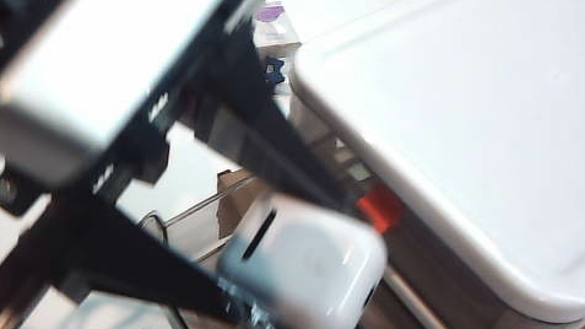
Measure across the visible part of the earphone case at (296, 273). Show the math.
Real span ~ 4.0 cm
Edges: (270, 318), (334, 212)
Span in pixels = sqrt((334 - 270)**2 + (318 - 212)**2) = 124 px
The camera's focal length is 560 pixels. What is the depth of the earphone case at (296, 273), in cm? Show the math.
Depth = focal length * real span / span in pixels = 560 * 4.0 / 124 = 18.1 cm
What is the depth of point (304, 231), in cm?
18.5
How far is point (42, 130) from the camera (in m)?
0.104
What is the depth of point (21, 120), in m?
0.101
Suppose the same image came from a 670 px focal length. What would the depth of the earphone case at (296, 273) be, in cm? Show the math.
Depth = focal length * real span / span in pixels = 670 * 4.0 / 124 = 21.6 cm
